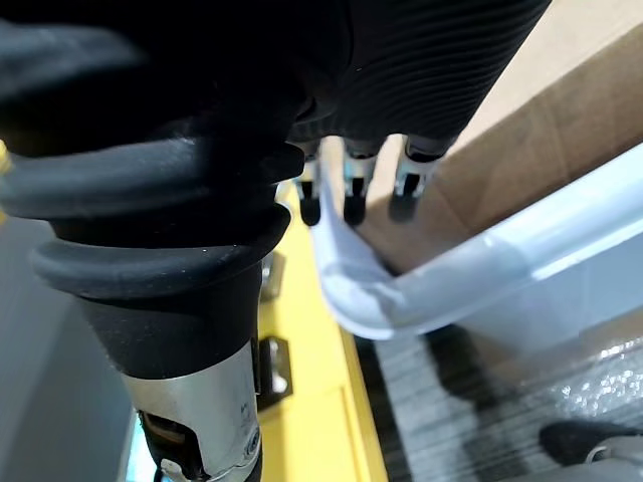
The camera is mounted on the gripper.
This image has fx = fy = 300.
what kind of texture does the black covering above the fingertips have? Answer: fine parallel ridges
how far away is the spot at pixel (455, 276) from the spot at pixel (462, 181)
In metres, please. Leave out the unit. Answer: 0.056
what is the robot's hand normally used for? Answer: it's used for gripping and handling objects.
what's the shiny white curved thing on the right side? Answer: a smooth white rail or handle
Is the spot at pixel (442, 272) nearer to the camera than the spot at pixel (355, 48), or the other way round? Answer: spot at pixel (355, 48)
